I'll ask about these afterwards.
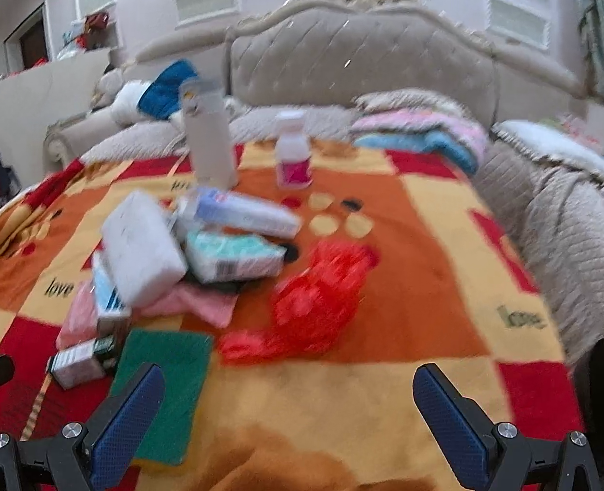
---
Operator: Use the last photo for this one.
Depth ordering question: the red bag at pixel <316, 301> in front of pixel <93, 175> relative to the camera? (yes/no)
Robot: Yes.
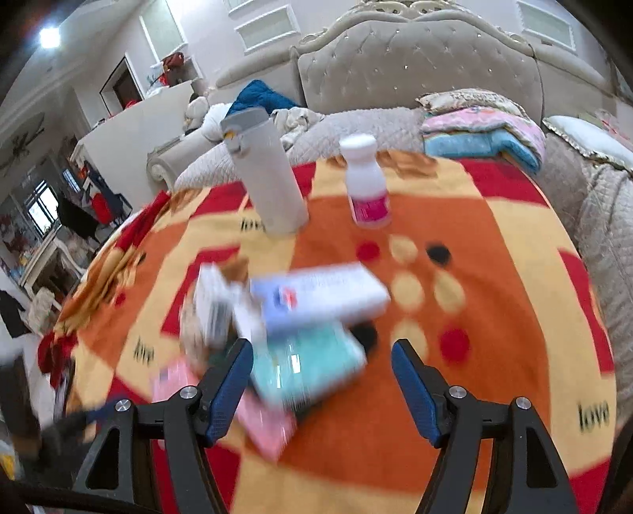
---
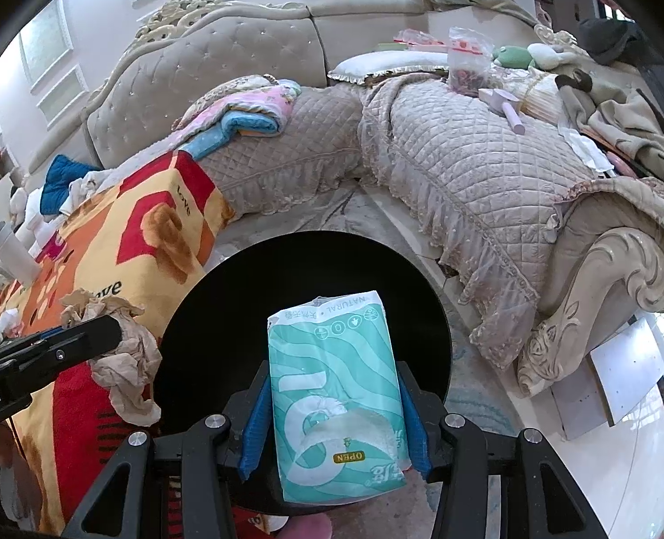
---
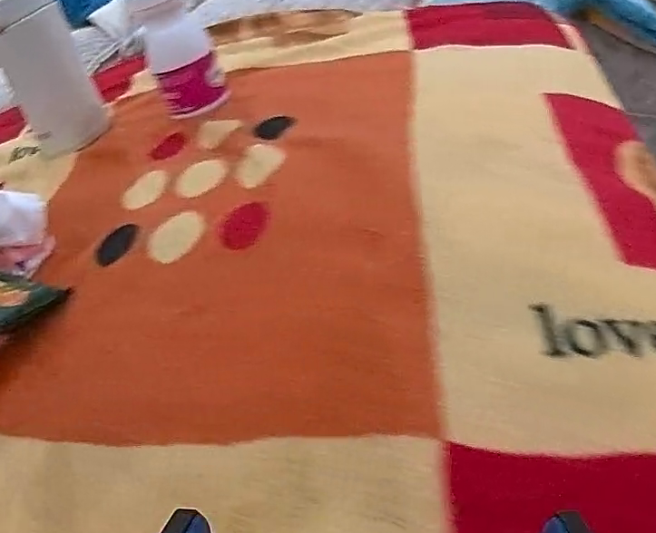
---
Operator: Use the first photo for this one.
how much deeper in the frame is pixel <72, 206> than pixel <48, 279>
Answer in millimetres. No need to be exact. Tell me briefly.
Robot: 183 millimeters.
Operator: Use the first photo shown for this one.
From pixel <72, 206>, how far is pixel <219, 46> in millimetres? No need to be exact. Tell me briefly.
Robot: Around 1504 millimeters, point to point.
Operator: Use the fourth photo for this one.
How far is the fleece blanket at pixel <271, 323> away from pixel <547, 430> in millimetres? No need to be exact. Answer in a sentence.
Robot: I'd say 111 millimeters.
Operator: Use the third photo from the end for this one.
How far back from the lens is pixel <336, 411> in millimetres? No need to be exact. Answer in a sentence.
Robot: It's roughly 168 millimeters from the lens.
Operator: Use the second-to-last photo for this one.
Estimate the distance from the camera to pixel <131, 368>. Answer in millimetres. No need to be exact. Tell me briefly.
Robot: Approximately 101 millimeters.
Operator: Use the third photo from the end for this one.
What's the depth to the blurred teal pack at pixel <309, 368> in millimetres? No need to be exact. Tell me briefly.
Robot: Looks like 160 millimeters.
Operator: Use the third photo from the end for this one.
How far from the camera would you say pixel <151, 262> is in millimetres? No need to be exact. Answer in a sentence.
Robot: The camera is 387 millimeters from pixel <151, 262>.
